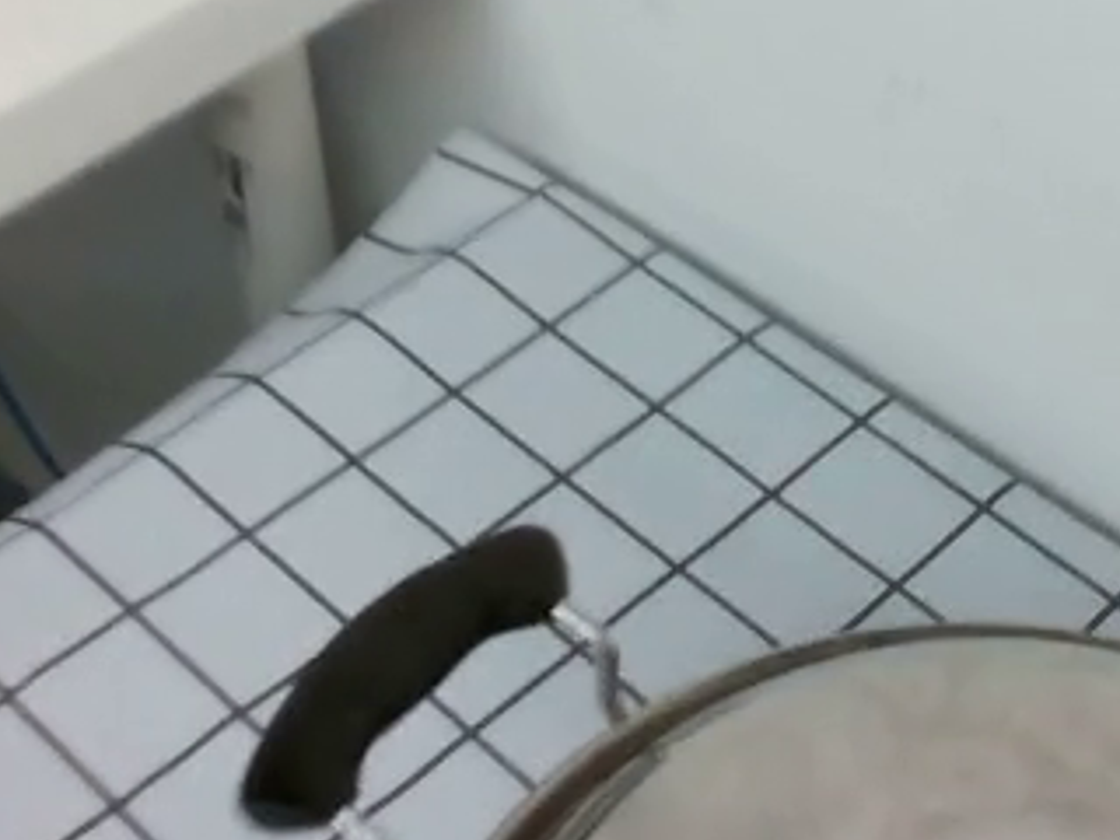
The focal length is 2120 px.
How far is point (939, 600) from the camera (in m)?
0.63
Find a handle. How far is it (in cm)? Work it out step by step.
Position in the image: (495, 586)
Opposite edges: (248, 810), (540, 533)
Size in the image = √((540 − 248)² + (810 − 533)²) = 402 px
Physical size ≈ 8.1 cm
Distance = focal length × physical size / size in the image = 2120 × 8.1 / 402 = 42.7 cm
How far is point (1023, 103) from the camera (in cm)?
59.5
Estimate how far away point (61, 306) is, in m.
1.04
